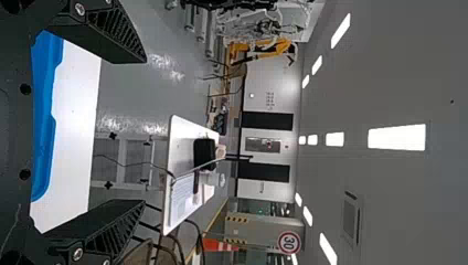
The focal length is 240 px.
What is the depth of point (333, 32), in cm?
595.2
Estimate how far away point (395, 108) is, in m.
2.88
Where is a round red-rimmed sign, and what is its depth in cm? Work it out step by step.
Location: (289, 239)
Endpoints: (278, 242), (300, 242)
Apparent size = 300 - 278 = 22 px
Physical size ~ 43.0 cm
Depth = focal length * physical size / apparent size = 240 * 43.0 / 22 = 469.1 cm
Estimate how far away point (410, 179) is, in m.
2.49
